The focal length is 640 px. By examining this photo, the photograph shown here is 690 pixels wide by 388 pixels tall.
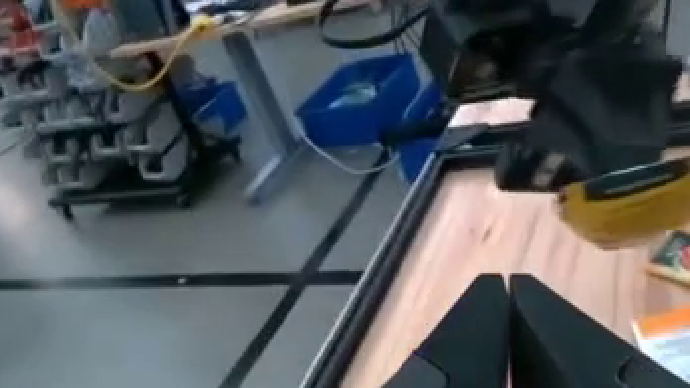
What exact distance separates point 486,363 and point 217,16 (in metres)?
2.574

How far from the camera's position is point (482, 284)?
0.097 metres

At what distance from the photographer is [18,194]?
4.227 m

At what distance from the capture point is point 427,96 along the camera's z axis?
2772 mm

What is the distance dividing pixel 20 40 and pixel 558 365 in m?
3.285

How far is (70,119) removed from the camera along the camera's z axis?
3.064 meters

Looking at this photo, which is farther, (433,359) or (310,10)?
(310,10)

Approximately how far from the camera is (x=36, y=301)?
292.6 cm

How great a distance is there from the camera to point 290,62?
4285 millimetres

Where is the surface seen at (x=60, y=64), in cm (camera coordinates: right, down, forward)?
(-118.4, -55.1, 294.1)

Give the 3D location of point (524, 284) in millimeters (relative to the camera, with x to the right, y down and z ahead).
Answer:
(28, 14, 97)

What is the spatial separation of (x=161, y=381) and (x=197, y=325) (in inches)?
9.45

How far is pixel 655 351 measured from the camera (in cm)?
44.5

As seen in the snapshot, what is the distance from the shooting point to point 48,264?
3.221 m

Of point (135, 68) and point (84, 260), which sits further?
point (84, 260)

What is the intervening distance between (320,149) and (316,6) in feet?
3.238

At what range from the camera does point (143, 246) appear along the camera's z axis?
3.005 metres

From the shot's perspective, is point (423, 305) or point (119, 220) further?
point (119, 220)

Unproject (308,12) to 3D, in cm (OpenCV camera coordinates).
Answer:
(-11.6, -62.5, 226.1)

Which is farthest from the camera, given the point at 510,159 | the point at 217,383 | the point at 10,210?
the point at 10,210

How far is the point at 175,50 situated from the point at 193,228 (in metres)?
0.801

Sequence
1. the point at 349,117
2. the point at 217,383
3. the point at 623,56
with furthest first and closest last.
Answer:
the point at 349,117 → the point at 217,383 → the point at 623,56

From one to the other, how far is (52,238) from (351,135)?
1.616m
